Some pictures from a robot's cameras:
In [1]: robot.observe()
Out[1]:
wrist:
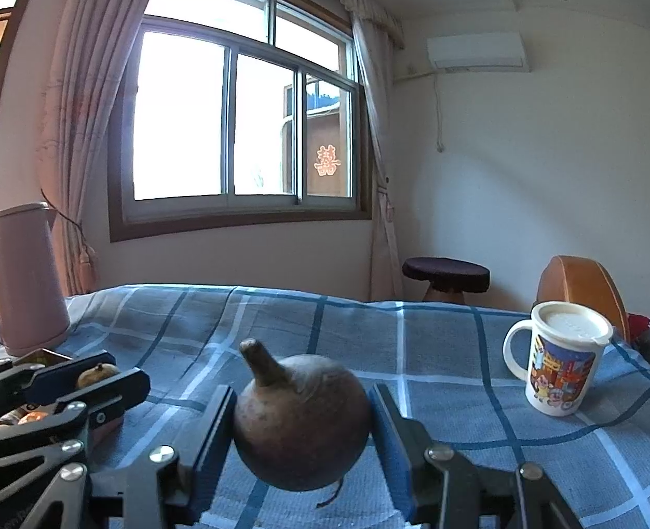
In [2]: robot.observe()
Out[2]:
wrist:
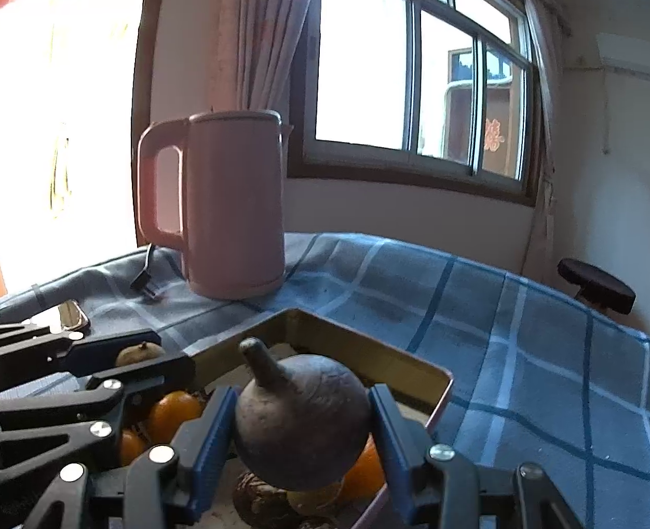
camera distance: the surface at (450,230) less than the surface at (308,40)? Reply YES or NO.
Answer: NO
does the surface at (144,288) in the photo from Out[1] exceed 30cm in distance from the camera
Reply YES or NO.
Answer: YES
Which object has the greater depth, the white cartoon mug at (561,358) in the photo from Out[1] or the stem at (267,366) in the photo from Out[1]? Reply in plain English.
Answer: Farther: the white cartoon mug
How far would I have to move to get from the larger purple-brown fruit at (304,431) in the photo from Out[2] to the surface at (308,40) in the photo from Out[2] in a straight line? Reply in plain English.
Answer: Straight line: 128.3cm.
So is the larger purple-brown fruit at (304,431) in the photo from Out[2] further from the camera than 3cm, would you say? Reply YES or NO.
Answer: YES
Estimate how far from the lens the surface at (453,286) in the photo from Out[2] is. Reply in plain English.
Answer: Around 36.5cm.
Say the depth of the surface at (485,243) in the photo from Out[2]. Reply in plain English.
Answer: It's roughly 180.7cm from the lens.
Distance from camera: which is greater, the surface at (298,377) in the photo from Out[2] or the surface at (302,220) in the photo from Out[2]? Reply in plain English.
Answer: Probably the surface at (302,220) in the photo from Out[2].
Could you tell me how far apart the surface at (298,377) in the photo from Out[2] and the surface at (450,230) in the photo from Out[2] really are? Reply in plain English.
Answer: Just about 168.1cm.
